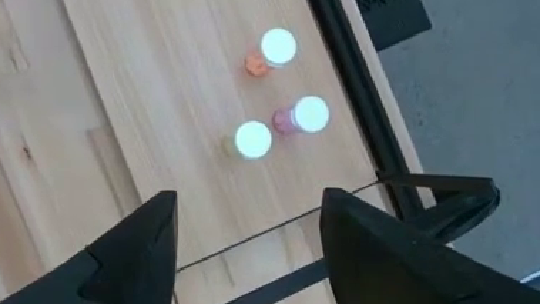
**Question:** the depth at the surface at (356, 119)?
a: 0.461 metres b: 0.254 metres c: 0.140 metres d: 0.077 metres
**Answer:** a

**Question:** How much distance separates the camera from the surface at (482, 50)?
a: 13.889 metres b: 6.675 metres c: 1.542 metres d: 3.208 metres
**Answer:** c

**Question:** Find the distance between the surface at (56, 279) and the camera.
a: 0.061 metres b: 0.031 metres
**Answer:** a

**Question:** How much farther away does the surface at (433, 124) sit than the surface at (153, 103)?
a: 1.112 metres b: 0.789 metres
**Answer:** a

**Question:** Along the viewing direction, how far away is the surface at (401, 201)?
a: 0.268 metres b: 0.159 metres c: 0.453 metres
**Answer:** c

**Question:** The surface at (237, 43) is how far from the camera?
a: 0.391 metres b: 1.388 metres c: 0.910 metres d: 0.596 metres
**Answer:** a

